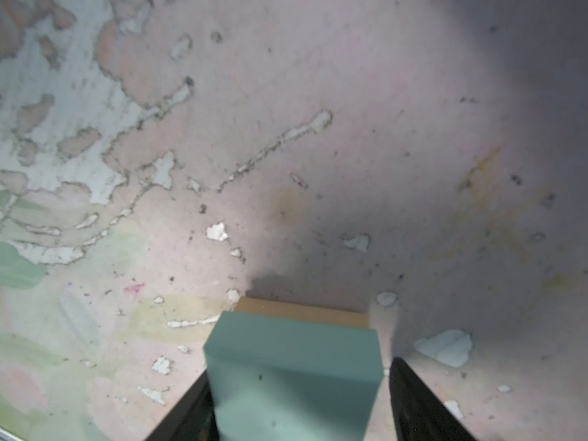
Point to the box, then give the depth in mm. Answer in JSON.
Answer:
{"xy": [296, 344], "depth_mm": 74}

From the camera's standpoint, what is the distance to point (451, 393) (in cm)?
10.2

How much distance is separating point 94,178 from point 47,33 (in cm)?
3.9

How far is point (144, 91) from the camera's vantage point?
0.077m

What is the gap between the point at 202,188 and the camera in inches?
3.38

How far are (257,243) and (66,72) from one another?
76 mm

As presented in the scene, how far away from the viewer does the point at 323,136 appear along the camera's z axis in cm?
7.4

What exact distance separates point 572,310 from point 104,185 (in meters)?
0.168

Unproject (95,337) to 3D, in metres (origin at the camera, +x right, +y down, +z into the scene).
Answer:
(-0.097, 0.053, 0.122)

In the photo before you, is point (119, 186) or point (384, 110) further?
point (119, 186)

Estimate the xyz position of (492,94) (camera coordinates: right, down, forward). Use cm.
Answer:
(5.2, -3.0, 6.4)

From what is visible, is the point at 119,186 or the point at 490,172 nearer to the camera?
the point at 490,172

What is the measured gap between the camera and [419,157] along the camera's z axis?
0.072 m

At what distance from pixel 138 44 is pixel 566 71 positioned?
0.367ft

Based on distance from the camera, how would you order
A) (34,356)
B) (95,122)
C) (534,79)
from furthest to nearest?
1. (34,356)
2. (95,122)
3. (534,79)

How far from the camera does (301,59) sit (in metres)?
0.068

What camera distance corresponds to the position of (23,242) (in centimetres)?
10.7

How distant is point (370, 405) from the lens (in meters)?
0.069
